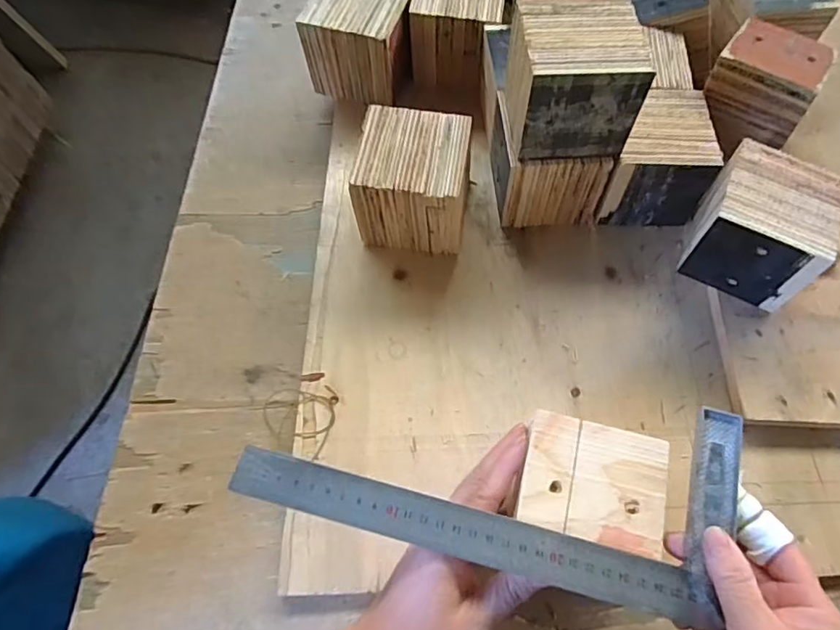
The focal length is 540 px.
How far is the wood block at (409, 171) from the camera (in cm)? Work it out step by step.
Endpoints: (409, 108), (410, 252)
Physical span ≈ 13.3 cm
Span in the image = √((410 − 409)² + (252 − 108)²) = 144 px
Distance = focal length × physical span ÷ span in the image = 540 × 13.3 ÷ 144 = 49.9 cm
